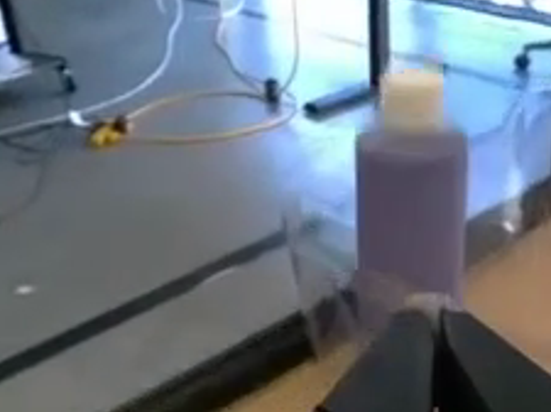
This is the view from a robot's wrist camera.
Relative to the camera, the white cap @ (x=412, y=87) sits at a depth of 32.4 cm.
A grasp on the white cap @ (x=412, y=87) requires a jaw opening of about 2.5 cm.
